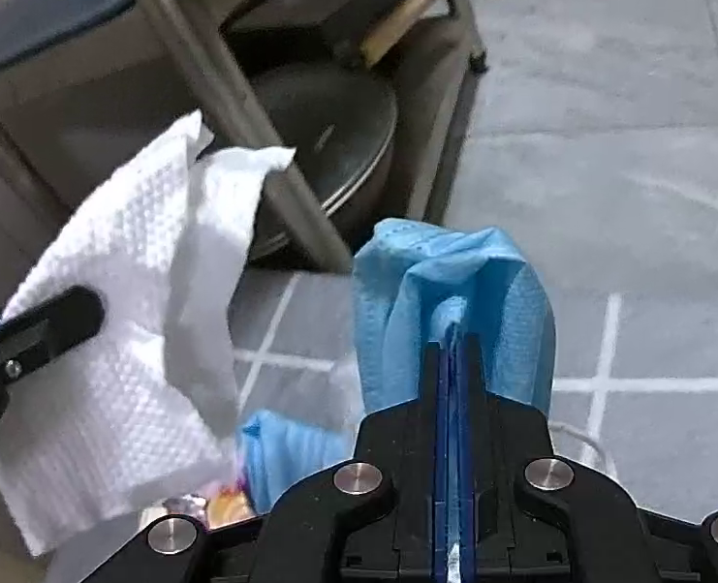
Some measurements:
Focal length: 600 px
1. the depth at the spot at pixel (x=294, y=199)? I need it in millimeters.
463 mm.
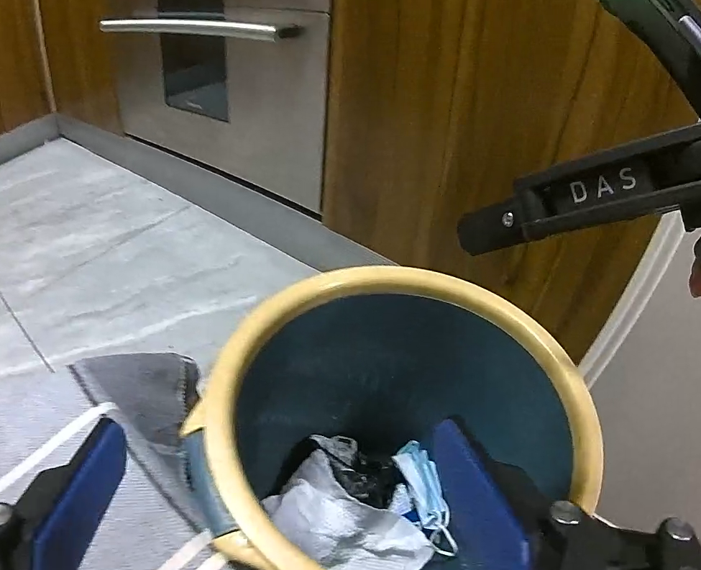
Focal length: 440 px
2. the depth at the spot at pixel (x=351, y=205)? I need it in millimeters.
640 mm.
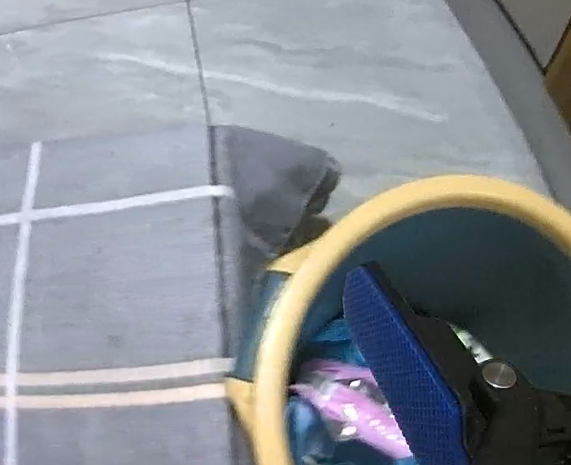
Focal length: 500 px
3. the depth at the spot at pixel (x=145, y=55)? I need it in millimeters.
696 mm.
